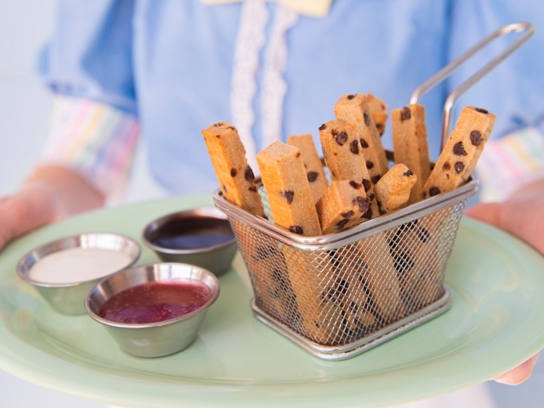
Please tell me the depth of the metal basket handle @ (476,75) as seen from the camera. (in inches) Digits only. 18.1
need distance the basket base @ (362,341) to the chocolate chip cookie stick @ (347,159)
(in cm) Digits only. 8.8
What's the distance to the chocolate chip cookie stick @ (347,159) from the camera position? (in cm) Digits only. 41.5
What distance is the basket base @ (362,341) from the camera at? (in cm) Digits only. 42.9
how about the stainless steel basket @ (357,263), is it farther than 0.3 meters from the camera Yes
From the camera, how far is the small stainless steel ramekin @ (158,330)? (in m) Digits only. 0.419
